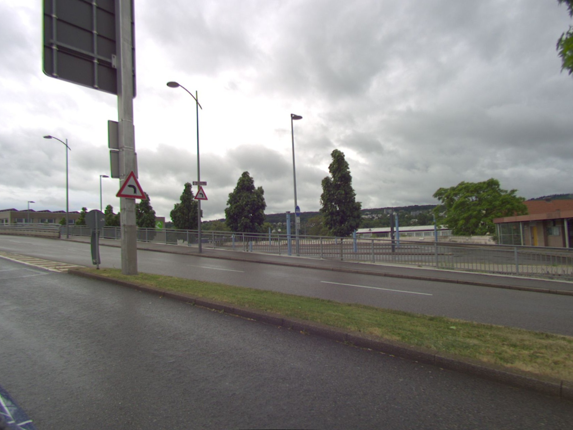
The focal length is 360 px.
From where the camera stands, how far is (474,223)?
4607 centimetres

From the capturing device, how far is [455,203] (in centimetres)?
4792

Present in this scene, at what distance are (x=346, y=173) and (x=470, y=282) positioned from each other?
7054 millimetres

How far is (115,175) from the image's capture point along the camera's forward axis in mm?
9389

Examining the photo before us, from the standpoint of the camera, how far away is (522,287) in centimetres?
1032

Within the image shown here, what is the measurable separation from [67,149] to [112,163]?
1056 inches

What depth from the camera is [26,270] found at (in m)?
11.0

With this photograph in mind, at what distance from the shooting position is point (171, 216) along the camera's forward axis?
933 inches

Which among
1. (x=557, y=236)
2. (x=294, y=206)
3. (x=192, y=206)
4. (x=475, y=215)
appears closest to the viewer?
(x=294, y=206)

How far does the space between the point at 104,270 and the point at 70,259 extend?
20.1 feet

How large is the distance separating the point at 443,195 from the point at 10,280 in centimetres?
5528

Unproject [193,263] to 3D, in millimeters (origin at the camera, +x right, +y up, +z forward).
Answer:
(-3917, -1979, 15040)

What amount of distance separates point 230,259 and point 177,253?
397cm

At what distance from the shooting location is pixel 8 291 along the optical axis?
24.8 ft

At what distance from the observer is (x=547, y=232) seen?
34.0 m

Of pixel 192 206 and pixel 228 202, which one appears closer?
pixel 228 202

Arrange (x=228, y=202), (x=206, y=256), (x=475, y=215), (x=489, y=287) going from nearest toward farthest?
(x=489, y=287), (x=206, y=256), (x=228, y=202), (x=475, y=215)

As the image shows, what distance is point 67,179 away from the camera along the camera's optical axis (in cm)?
3109

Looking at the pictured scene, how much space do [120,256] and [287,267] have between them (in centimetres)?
900

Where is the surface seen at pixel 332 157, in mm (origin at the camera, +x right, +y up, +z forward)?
(2152, 2655, 16880)

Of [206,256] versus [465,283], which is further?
[206,256]

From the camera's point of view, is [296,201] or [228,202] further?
[228,202]

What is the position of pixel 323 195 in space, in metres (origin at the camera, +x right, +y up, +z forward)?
(1.69, 0.88, 16.44)
